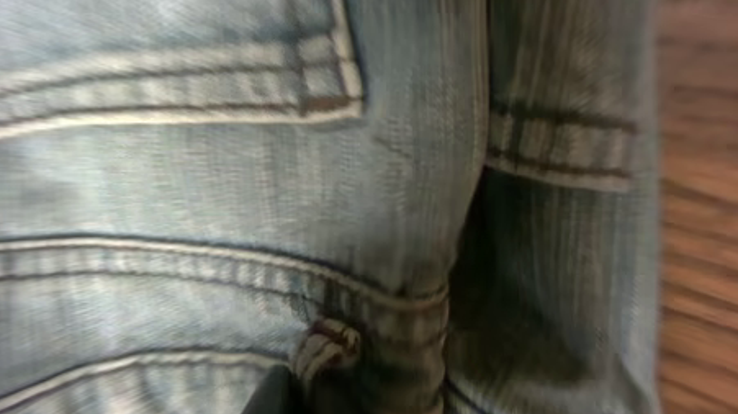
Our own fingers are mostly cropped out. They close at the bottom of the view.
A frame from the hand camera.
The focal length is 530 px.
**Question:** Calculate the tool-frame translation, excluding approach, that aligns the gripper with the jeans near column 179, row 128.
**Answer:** The alignment correction needed for the jeans near column 179, row 128 in gripper coordinates is 30 mm left and 33 mm up.

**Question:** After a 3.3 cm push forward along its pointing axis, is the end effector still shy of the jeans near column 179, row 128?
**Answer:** yes

